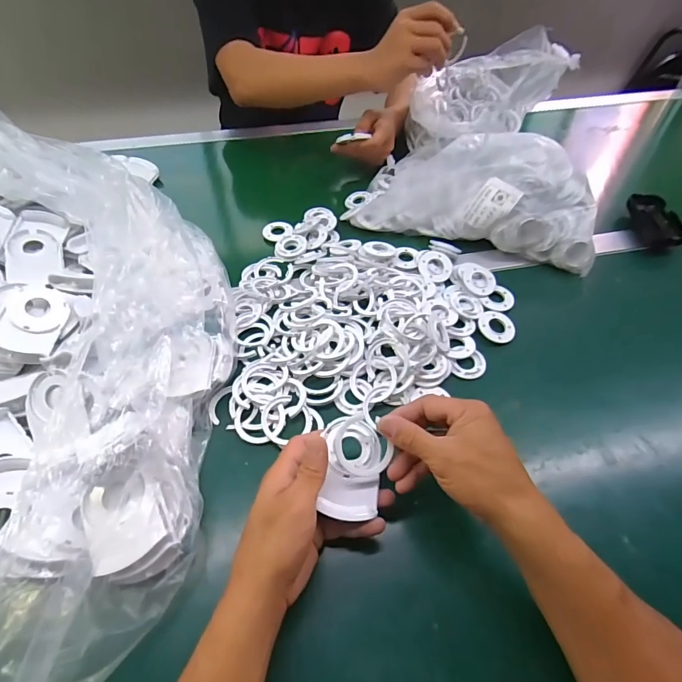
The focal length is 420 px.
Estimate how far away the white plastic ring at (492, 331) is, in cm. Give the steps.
Edges: (478, 327), (514, 327)
Real span ≈ 4.4 cm
Span in pixels = 514 - 478 = 36 px
Depth = focal length * real span / span in pixels = 420 * 4.4 / 36 = 51.3 cm
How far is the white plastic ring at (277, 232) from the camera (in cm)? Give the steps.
Edges: (264, 239), (291, 224)
Real span ≈ 4.5 cm
Span in pixels = sqrt((291 - 264)^2 + (239 - 224)^2) = 31 px
Depth = focal length * real span / span in pixels = 420 * 4.5 / 31 = 61.0 cm
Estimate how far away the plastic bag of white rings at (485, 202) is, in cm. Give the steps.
Edges: (347, 211), (593, 264)
Real span ≈ 35.4 cm
Span in pixels = sqrt((593 - 347)^2 + (264 - 211)^2) = 252 px
Depth = focal length * real span / span in pixels = 420 * 35.4 / 252 = 59.0 cm
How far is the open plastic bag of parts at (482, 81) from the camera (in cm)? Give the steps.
Edges: (406, 132), (580, 56)
Real span ≈ 30.4 cm
Span in pixels = sqrt((580 - 406)^2 + (132 - 56)^2) = 190 px
Depth = focal length * real span / span in pixels = 420 * 30.4 / 190 = 67.2 cm
